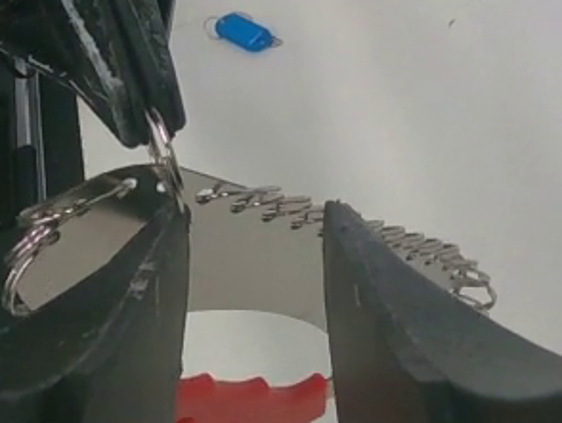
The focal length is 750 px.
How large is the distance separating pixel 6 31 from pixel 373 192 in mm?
307

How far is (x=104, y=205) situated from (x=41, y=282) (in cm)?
2.3

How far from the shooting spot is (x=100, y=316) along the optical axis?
9.1 cm

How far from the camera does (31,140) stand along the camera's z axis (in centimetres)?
53.4

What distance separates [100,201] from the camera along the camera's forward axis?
0.484ft

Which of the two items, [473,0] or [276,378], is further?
[473,0]

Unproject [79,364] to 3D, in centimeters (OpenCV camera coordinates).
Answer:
(-2.0, 1.5, 7.5)

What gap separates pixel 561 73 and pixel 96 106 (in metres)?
0.387

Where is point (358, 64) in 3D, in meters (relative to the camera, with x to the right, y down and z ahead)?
(0.052, -0.100, 0.500)

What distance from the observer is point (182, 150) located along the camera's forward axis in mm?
499

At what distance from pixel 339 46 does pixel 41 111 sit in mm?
228

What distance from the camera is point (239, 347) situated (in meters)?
0.427

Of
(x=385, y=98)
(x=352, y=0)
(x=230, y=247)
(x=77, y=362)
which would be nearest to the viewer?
(x=77, y=362)

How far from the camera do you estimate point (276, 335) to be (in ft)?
1.393

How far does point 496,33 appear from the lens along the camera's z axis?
0.486 m

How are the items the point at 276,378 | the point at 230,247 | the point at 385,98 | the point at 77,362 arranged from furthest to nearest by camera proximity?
the point at 385,98
the point at 276,378
the point at 230,247
the point at 77,362

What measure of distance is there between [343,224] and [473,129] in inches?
13.54

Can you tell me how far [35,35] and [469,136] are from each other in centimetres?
33.5

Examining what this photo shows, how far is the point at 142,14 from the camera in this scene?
0.428 ft

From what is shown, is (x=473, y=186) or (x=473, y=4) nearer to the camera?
(x=473, y=186)

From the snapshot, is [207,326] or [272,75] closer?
[207,326]

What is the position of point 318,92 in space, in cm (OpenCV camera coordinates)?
(2.5, -8.0, 49.6)

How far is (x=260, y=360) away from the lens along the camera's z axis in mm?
420
